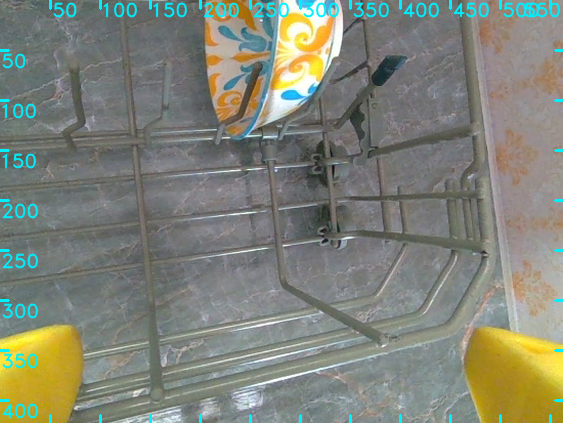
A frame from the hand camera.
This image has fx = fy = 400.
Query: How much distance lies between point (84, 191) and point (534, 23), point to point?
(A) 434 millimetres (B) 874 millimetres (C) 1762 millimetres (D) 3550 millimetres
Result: (A)
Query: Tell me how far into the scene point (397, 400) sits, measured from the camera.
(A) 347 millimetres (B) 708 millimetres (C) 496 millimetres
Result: (A)
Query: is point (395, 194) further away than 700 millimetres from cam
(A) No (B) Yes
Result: (A)
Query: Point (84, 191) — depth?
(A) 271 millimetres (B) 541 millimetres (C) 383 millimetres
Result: (A)
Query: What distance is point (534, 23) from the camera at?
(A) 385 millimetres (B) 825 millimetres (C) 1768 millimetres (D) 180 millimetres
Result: (A)
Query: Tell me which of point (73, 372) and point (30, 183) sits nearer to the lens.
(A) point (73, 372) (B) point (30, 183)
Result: (A)
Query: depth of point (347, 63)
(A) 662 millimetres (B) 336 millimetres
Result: (B)
